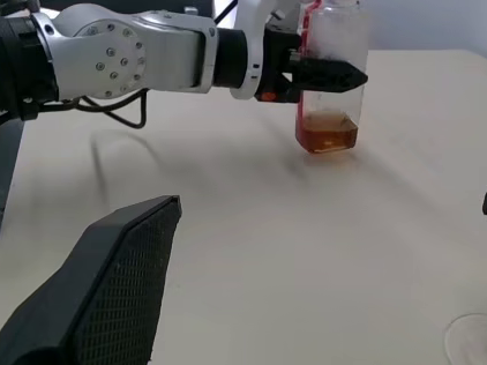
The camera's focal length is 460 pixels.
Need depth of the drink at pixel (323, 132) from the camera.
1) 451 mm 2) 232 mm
1) 451 mm

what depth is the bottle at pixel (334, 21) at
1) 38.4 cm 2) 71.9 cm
1) 38.4 cm

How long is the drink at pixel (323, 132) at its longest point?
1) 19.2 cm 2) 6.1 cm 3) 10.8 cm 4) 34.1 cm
2) 6.1 cm

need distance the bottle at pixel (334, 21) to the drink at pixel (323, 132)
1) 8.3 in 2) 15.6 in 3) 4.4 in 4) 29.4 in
3) 4.4 in

